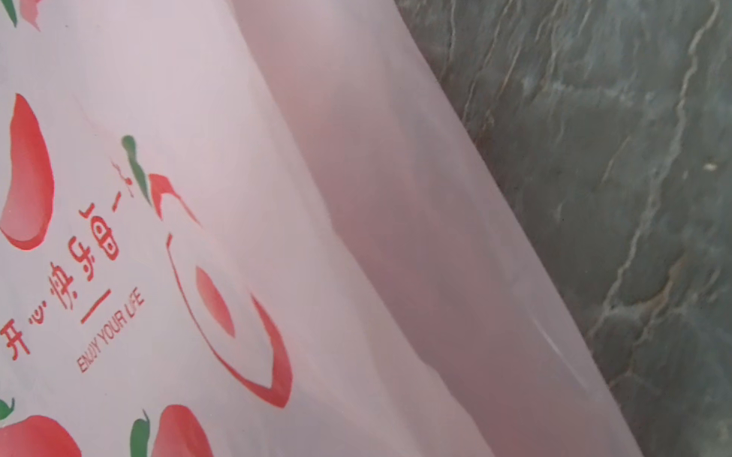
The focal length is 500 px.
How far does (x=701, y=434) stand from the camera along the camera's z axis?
102 mm

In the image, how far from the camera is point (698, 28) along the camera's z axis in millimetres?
90

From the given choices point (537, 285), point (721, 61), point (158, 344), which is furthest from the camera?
point (158, 344)

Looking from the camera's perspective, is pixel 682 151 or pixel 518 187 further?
pixel 518 187

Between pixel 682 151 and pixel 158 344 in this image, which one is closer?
pixel 682 151

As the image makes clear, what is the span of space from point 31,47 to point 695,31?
0.196m

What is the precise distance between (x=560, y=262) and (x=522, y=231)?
11mm

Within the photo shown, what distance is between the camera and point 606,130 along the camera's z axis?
0.340 ft

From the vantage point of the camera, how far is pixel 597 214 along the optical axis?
0.108m

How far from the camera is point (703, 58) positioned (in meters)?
0.090

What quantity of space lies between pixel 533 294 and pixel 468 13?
0.216 ft

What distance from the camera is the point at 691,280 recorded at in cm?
9.8

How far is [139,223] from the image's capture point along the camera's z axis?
17.4 centimetres

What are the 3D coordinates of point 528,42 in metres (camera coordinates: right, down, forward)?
(0.038, -0.040, 0.111)

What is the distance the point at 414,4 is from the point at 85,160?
0.391 ft

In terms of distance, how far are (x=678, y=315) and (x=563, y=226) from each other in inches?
1.21

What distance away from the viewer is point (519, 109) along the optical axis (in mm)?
115

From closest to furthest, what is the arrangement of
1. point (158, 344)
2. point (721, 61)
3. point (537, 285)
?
1. point (721, 61)
2. point (537, 285)
3. point (158, 344)

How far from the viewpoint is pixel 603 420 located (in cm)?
11.1

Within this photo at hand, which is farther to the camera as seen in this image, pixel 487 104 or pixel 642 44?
pixel 487 104

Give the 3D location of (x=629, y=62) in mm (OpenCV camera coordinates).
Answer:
(56, -33, 99)

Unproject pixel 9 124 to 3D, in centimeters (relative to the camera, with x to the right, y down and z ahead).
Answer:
(-12.6, -3.5, 20.5)
